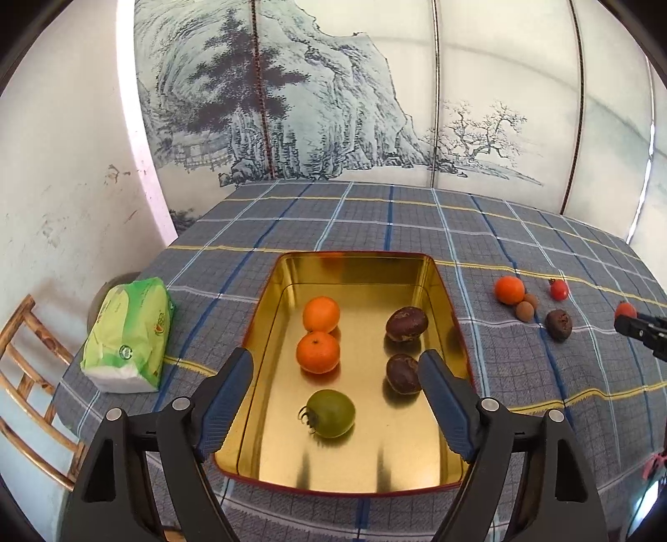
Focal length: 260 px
* **the dark fruit at x=408, y=322 grip opening:** 4 cm
* **distance from the green fruit at x=327, y=412 to the dark fruit at x=408, y=322:** 11 cm
* **sensor-to-green tissue pack at x=124, y=350 distance:** 19 cm
* **the dark fruit at x=408, y=322 distance to camera:** 23 cm
